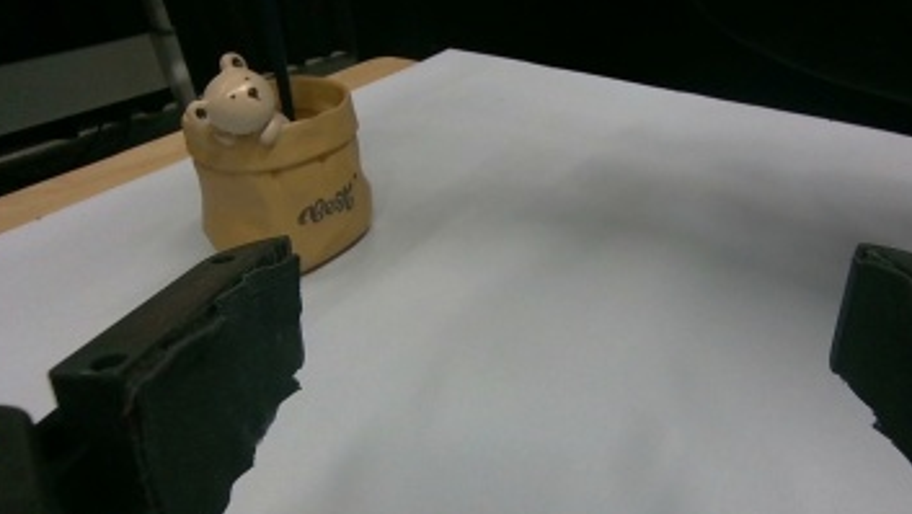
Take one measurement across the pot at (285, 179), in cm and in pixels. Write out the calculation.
Actual span ≈ 7.5 cm
Edges: (196, 176), (358, 144)
Span in pixels = √((358 - 196)² + (176 - 144)²) = 165 px
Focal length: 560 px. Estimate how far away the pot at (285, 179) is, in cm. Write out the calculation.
Distance = focal length · actual span / span in pixels = 560 · 7.5 / 165 = 25.5 cm
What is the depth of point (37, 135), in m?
1.766
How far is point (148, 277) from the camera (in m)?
0.284
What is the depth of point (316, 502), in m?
0.186
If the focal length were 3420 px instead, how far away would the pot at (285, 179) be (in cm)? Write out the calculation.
Distance = focal length · actual span / span in pixels = 3420 · 7.5 / 165 = 155.5 cm
